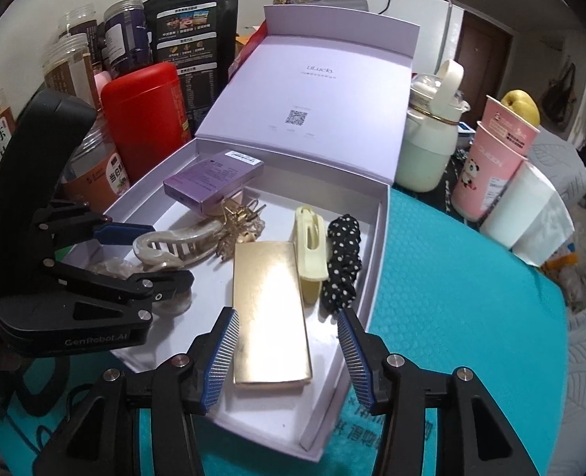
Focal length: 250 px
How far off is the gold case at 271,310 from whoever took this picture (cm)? 14.3 centimeters
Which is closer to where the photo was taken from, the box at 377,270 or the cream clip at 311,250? The box
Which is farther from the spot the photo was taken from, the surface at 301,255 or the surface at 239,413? The surface at 301,255
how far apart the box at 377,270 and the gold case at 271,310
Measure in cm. 7.2 centimeters
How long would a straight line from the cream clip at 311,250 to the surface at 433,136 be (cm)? 21.4 centimeters
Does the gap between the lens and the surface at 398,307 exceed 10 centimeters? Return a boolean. True
